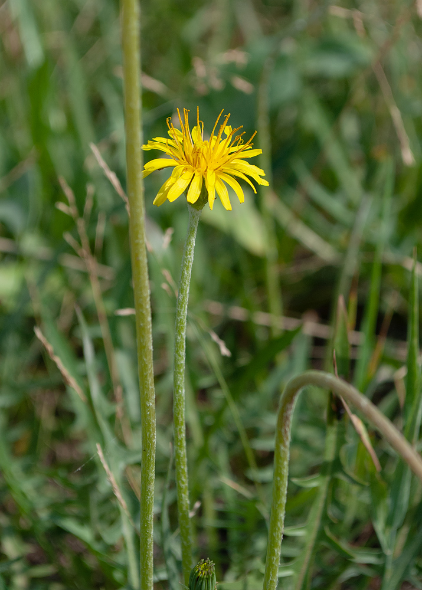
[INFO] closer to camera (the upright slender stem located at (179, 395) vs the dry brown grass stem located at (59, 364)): The upright slender stem.
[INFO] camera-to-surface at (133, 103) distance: 17.6 cm.
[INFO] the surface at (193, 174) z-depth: 20.1 cm.
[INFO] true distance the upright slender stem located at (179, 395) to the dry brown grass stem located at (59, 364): 5.5 cm.
